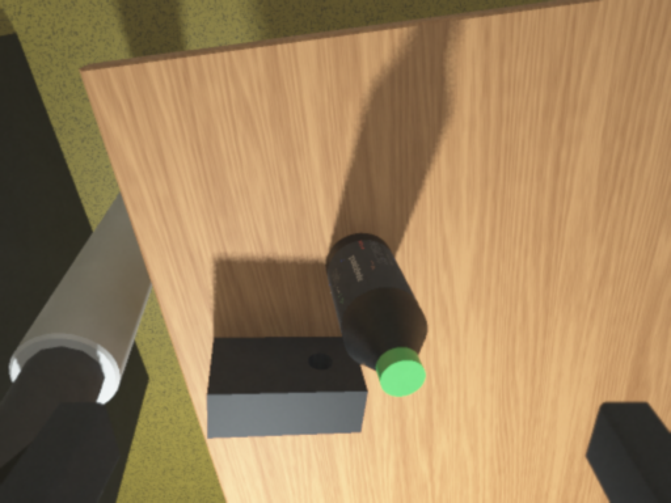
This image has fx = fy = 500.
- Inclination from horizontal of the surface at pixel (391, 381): 0°
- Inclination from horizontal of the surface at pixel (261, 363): 90°
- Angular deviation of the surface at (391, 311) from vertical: 31°
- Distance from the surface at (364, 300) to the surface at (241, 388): 13.9 cm
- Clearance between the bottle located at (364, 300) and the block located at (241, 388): 5.1 cm
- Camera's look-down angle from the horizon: 61°
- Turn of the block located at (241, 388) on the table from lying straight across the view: 6°
